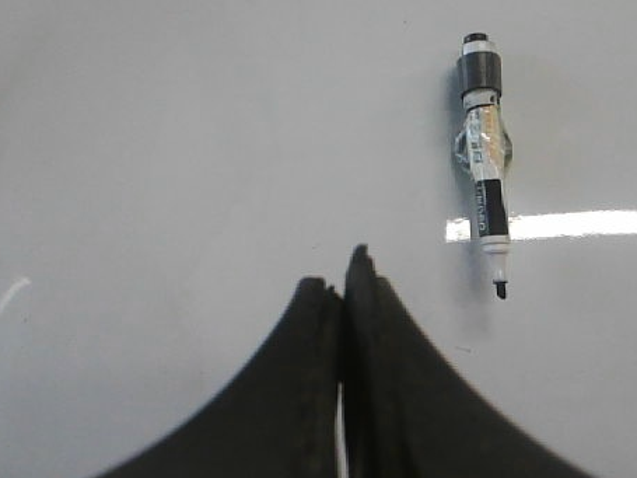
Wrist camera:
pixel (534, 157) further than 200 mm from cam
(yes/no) yes
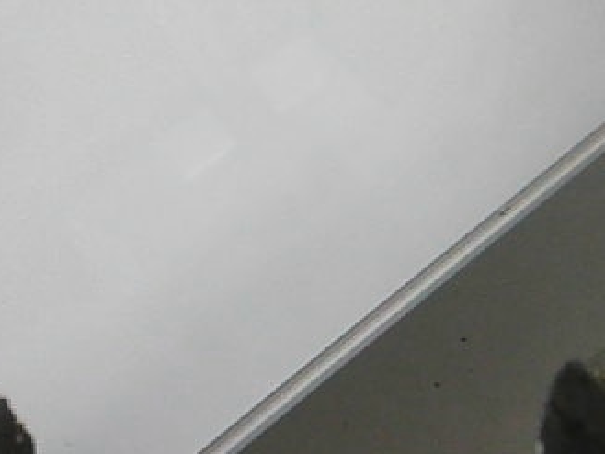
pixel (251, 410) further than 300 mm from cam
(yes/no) yes
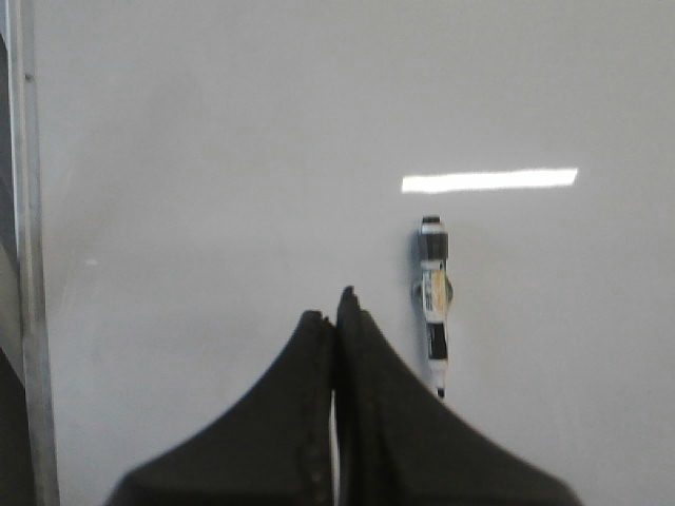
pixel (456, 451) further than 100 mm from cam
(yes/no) no
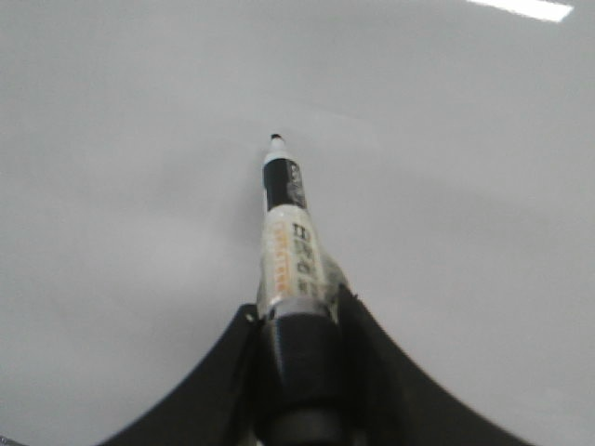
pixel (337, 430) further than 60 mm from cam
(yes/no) yes
